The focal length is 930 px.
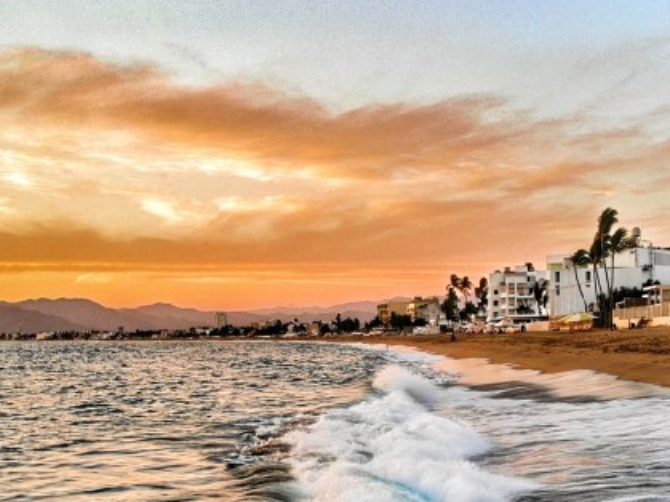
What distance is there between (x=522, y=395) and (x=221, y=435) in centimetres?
1224

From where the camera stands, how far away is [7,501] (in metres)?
12.2

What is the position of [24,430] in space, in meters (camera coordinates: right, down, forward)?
(-7.71, 4.52, 22.98)

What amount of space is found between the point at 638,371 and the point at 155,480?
76.2 feet

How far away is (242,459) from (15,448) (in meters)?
6.00

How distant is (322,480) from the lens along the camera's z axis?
40.2ft

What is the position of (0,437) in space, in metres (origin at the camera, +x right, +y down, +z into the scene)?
(-7.77, 4.37, 21.49)

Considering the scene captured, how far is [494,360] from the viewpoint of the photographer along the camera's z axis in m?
57.9

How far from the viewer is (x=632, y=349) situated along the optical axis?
160 feet

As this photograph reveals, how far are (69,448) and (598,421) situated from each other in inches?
434

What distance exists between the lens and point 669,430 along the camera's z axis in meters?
16.3

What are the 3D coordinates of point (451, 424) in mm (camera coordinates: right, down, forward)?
(2409, 3603, 18873)

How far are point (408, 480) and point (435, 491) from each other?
834 millimetres

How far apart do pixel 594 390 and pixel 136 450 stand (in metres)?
15.2

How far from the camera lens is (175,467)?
15247 mm

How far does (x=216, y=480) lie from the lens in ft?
43.8

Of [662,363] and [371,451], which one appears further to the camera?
[662,363]

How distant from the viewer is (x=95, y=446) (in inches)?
745

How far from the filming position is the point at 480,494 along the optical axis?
35.9 feet
